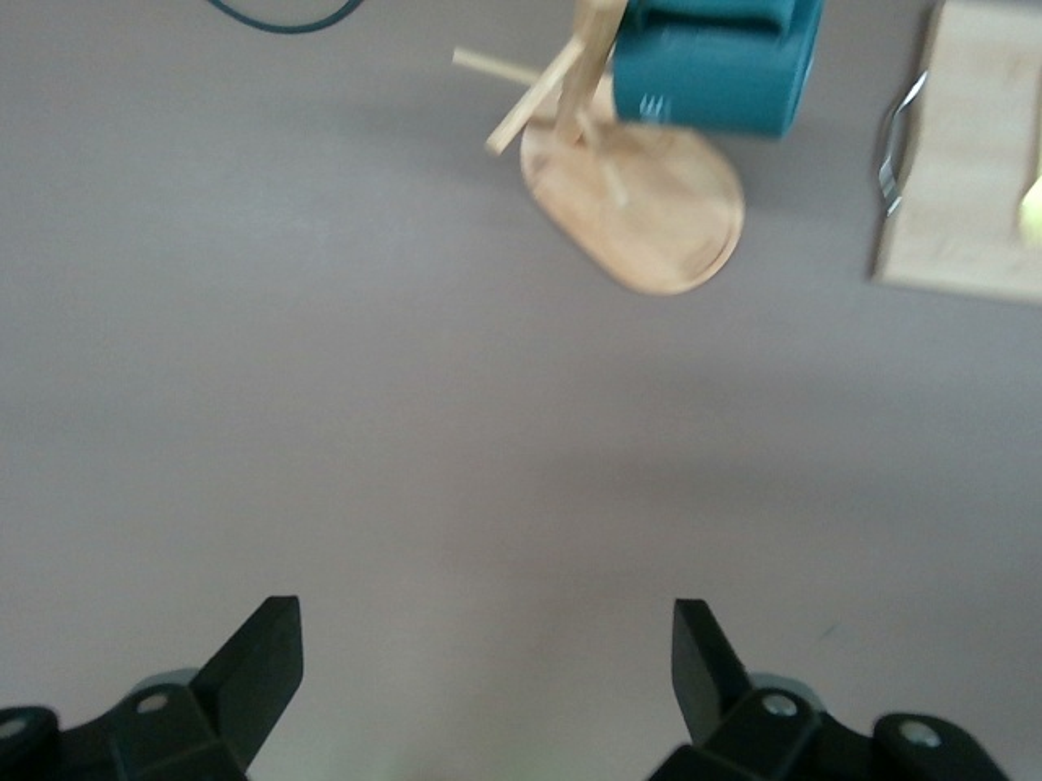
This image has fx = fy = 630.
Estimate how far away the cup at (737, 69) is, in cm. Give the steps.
Physical size ~ 10.2 cm
Opposite edges: (612, 69), (809, 69)
Size in pixels = 809 - 612 = 197 px
Depth = focal length * physical size / size in pixels = 630 * 10.2 / 197 = 32.6 cm
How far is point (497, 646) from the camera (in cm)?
65.3
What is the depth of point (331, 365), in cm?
60.1
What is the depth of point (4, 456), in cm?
61.3
